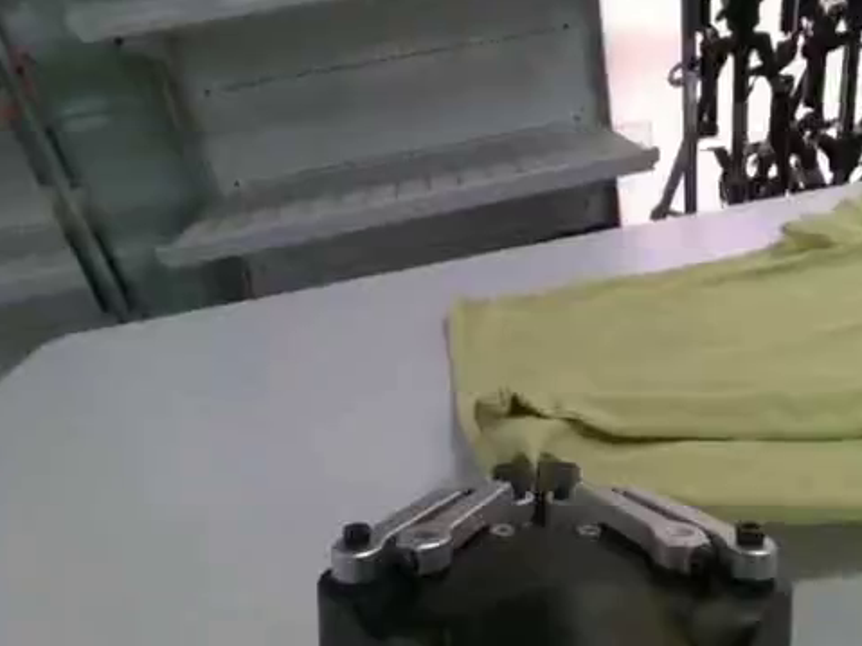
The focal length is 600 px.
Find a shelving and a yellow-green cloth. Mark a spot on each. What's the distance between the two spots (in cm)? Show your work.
Shelving: at (323, 204), depth ≈ 111.6 cm
Yellow-green cloth: at (823, 378), depth ≈ 31.8 cm
Gap in the image plane ≈ 56.7 cm
Depth gap = 111.6 − 31.8 = 79.8 cm
Total distance = √(gap in the image plane² + depth gap²) = √(56.7² + 79.8²) = 97.9 cm
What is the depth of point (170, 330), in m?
0.524
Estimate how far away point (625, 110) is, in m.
1.423
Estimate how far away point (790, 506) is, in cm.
23.6
